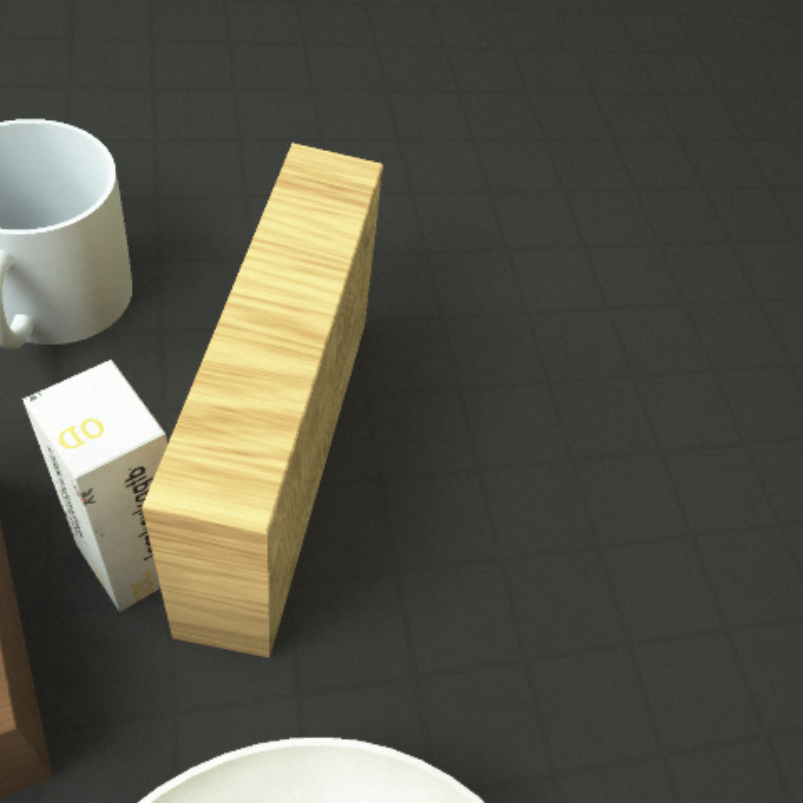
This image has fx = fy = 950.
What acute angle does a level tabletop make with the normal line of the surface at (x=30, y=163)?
1 deg.
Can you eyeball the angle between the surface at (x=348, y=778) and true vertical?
38 deg.
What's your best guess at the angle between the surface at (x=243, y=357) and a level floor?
0 deg.
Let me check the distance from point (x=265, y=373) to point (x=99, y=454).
2.7 inches.
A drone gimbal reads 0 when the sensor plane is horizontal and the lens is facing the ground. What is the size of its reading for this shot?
36 deg.
